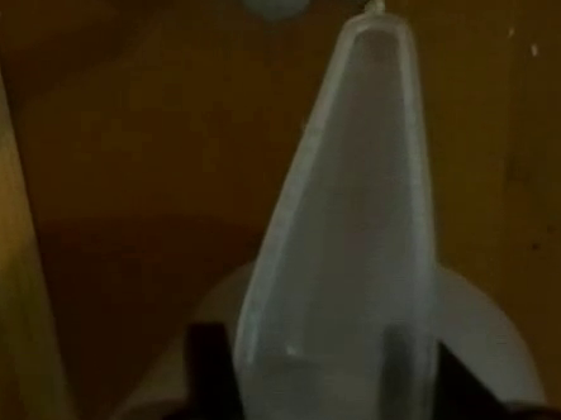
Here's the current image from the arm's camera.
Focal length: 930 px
(1) Depth to point column 318, row 282, please.
Solution: 167 mm
(2) distance camera point column 451, row 261
Solution: 303 mm
(3) Depth of point column 270, row 72 from the viewer?
Solution: 275 mm
(4) Which is closer to the camera if you compare point column 385, row 49 and point column 127, row 351?
Solution: point column 385, row 49
(5) I'd like the distance from the camera to point column 541, row 157.
Solution: 287 mm
